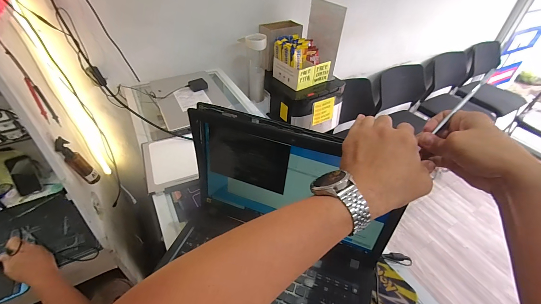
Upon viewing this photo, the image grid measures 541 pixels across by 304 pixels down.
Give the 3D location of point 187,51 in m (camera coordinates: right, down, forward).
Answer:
(-0.379, -0.460, 1.160)

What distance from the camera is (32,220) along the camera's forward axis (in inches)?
32.79

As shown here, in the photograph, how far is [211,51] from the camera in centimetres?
121.2

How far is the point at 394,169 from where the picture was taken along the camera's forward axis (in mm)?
279

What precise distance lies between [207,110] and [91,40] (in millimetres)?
726

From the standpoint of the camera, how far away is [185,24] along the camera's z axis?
3.673 feet

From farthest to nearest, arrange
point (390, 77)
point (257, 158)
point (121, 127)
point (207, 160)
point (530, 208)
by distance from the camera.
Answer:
point (390, 77)
point (121, 127)
point (257, 158)
point (207, 160)
point (530, 208)

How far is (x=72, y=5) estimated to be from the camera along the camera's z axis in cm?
80.2

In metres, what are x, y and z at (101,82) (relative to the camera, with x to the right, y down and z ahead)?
(-0.609, -0.252, 0.912)

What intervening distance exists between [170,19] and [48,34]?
43.8 centimetres

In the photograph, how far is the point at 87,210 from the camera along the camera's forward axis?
694 millimetres

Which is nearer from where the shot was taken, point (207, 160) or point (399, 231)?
point (207, 160)

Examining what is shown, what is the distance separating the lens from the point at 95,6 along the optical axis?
0.866 m

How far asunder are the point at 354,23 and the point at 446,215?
1.507m

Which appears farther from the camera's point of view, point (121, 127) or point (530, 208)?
point (121, 127)

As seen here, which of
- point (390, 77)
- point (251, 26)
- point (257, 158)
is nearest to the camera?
point (257, 158)

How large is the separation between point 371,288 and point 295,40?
0.962 metres

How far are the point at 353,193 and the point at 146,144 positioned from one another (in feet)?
2.125

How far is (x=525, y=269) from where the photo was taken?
268mm

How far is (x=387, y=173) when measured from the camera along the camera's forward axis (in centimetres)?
27.6

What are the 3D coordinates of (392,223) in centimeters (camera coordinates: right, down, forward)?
(20.2, 11.9, 42.2)

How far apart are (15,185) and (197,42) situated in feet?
2.861

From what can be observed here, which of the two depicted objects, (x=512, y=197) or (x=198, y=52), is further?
(x=198, y=52)
